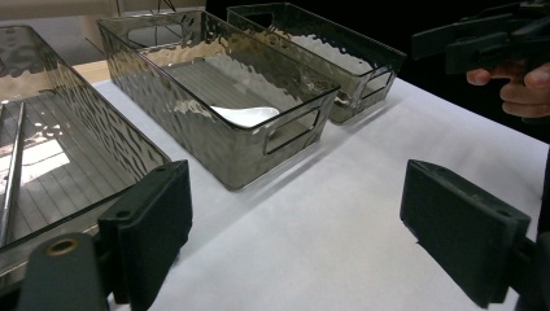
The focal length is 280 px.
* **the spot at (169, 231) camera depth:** 8.2 centimeters
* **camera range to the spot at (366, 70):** 48.5 centimeters
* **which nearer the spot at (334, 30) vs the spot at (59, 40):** The spot at (334, 30)
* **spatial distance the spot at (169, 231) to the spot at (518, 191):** 43.4 centimeters
